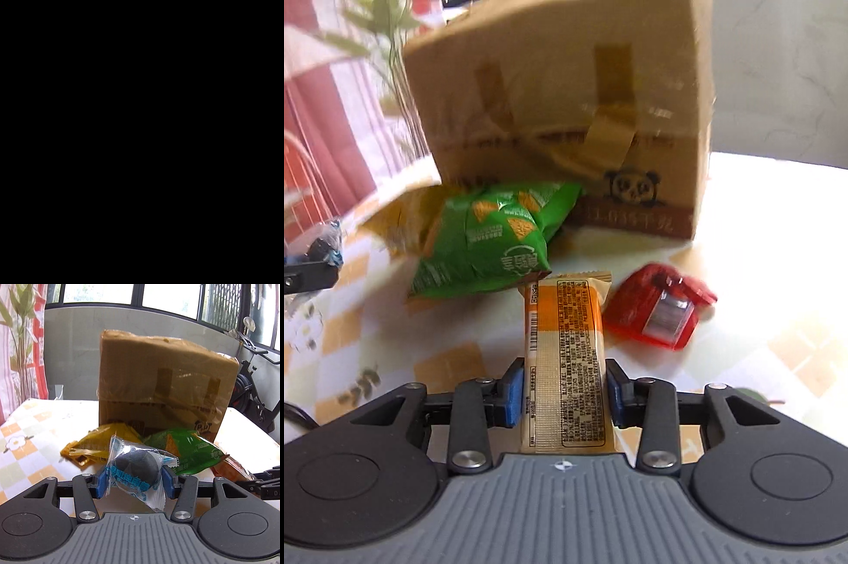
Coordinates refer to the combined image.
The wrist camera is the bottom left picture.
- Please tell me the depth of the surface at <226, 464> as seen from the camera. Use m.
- approx. 0.221 m
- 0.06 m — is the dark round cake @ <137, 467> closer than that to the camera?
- no
